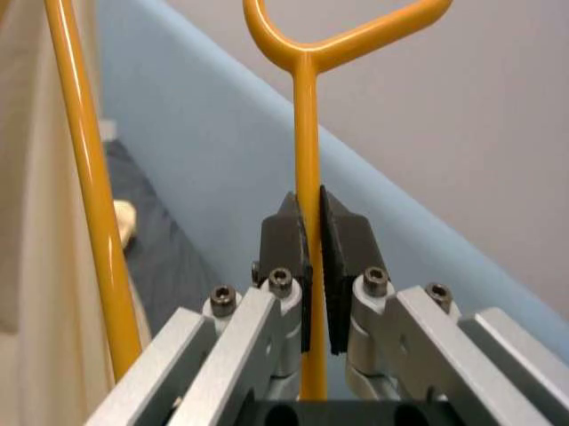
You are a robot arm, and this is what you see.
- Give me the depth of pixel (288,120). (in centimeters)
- 67 cm.
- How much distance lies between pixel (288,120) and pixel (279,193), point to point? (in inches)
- 5 in.
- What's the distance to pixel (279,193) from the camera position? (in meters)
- 0.69 m.
